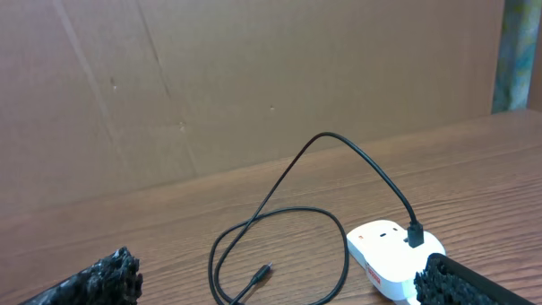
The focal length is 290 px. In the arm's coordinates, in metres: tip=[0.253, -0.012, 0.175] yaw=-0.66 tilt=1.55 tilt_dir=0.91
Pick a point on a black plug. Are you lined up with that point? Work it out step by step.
Black plug: pixel (415, 230)
Spot straight below the gripper: below the picture
Offset right in the picture ≈ 0.093 m
Offset up in the picture ≈ 0.133 m
Picture right, in the arm's axes = (cos(yaw), sin(yaw)) = (cos(-0.66), sin(-0.66)) = (0.790, -0.613)
Picture up, in the arm's axes = (-sin(yaw), cos(yaw)) = (0.613, 0.790)
Move = offset right × picture right + offset up × picture up = 0.093 × (0.790, -0.613) + 0.133 × (0.613, 0.790) = (0.155, 0.048) m
Goal = tip + move = (0.253, -0.012) + (0.155, 0.048) = (0.408, 0.036) m
Distance to move = √(0.155² + 0.048²) = 0.162 m
Lined up (within 0.02 m)? 0.162 ≥ 0.02, so no
